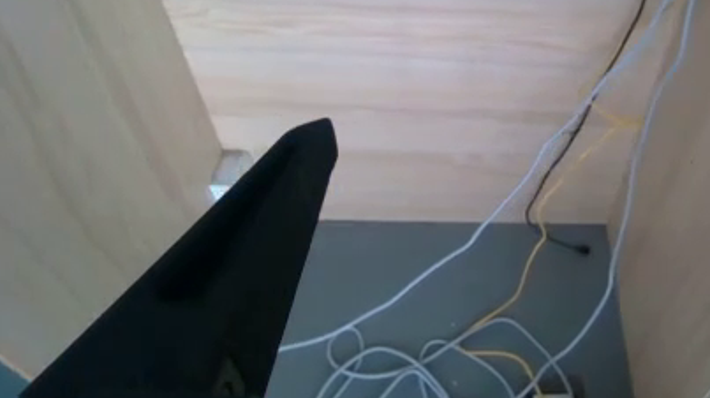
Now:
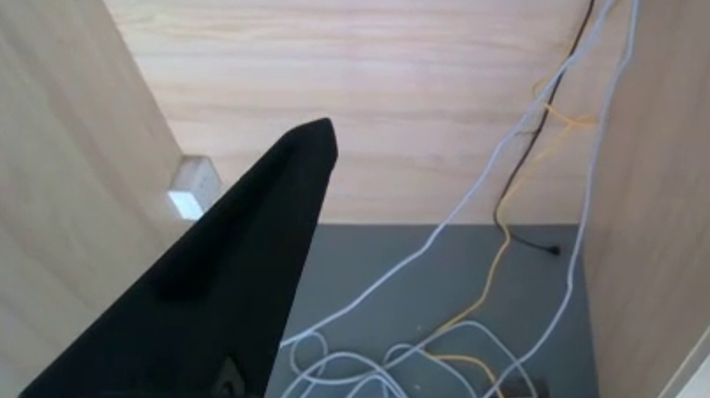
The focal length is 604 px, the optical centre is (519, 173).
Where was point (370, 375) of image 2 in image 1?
[408, 370]
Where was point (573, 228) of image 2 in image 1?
[603, 228]
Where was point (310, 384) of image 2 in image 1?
[348, 378]
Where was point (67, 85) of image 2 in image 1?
[129, 77]
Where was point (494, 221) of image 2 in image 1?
[526, 219]
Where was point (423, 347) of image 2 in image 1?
[458, 343]
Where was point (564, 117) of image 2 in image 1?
[613, 117]
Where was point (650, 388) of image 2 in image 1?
[699, 384]
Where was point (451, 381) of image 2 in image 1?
[488, 377]
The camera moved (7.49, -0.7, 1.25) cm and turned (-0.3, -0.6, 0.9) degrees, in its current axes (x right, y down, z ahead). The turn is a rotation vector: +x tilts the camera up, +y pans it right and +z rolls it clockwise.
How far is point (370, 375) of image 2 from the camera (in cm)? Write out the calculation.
In image 1: (408, 370)
Lens distortion: small
Without the rotation = (408, 370) rotated by (0.3, 0.6, -0.9) degrees = (418, 368)
Parallax in x = 418 - 370 = 48 px
Pixels from centre = 418 - 519 = -101 px
Depth = (focal length * move right - pixels from centre * move ahead) / parallax = (604 * 7.49 - (-101) * 1.25) / 48 = (4523.96 - (-126.25)) / 48 = 4650.21 / 48 = 96.9 cm
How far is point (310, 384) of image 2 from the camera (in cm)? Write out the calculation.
In image 1: (348, 378)
Lens distortion: small
Without the rotation = (348, 378) rotated by (0.3, 0.6, -0.9) degrees = (358, 376)
Parallax in x = 358 - 310 = 48 px
Pixels from centre = 358 - 519 = -161 px
Depth = (focal length * move right - pixels from centre * move ahead) / parallax = (604 * 7.49 - (-161) * 1.25) / 48 = (4523.96 - (-201.25)) / 48 = 4725.21 / 48 = 98.4 cm
